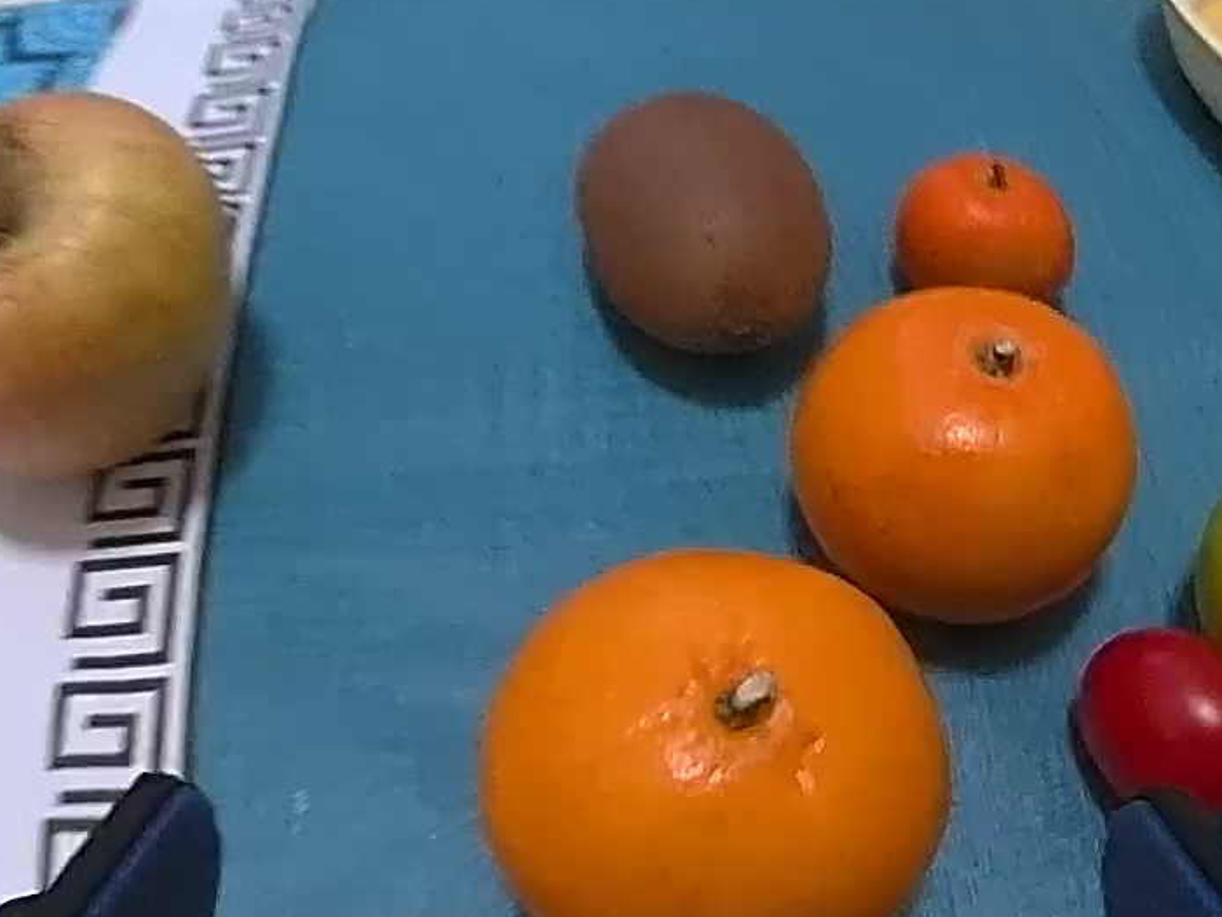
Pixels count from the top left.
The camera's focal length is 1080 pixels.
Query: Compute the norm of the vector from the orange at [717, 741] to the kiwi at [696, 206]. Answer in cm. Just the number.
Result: 11
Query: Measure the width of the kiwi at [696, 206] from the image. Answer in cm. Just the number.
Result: 5
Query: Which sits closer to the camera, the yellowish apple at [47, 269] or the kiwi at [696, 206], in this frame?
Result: yellowish apple
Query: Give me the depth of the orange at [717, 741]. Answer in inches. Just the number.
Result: 5
